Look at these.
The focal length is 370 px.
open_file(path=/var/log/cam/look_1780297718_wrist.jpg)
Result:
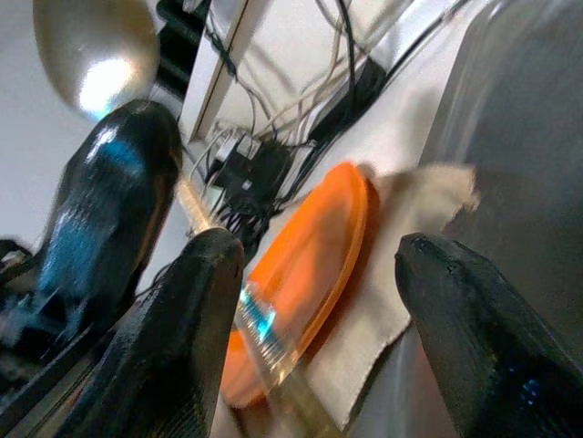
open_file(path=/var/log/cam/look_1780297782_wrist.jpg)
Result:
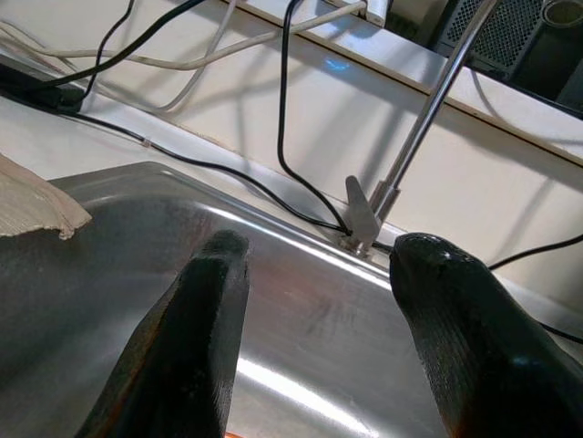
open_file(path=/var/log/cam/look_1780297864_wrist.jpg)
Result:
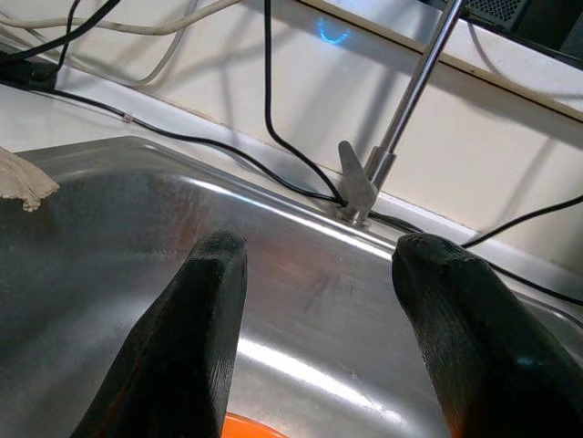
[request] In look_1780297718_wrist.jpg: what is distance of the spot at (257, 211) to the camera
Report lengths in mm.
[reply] 666 millimetres
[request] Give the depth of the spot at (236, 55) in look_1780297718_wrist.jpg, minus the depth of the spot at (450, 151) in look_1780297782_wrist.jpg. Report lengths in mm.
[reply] 122 millimetres
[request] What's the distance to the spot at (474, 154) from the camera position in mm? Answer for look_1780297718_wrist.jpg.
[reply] 236 millimetres
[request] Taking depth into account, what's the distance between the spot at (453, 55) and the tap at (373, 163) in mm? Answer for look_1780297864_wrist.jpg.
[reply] 144 millimetres
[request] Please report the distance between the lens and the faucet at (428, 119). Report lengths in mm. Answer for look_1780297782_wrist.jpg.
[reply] 399 millimetres
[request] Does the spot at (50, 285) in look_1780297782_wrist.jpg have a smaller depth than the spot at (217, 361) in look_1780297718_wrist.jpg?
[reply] no
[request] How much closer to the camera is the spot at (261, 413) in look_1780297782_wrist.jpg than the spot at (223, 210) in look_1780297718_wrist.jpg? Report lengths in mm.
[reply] 323 millimetres
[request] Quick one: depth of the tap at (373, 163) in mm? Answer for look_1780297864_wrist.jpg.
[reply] 413 millimetres
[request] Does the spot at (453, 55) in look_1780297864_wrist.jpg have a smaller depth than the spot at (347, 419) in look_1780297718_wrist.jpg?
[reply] no
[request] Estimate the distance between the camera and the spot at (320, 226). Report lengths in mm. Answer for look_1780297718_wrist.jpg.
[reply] 325 millimetres
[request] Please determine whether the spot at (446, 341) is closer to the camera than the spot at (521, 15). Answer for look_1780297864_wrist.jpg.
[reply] yes
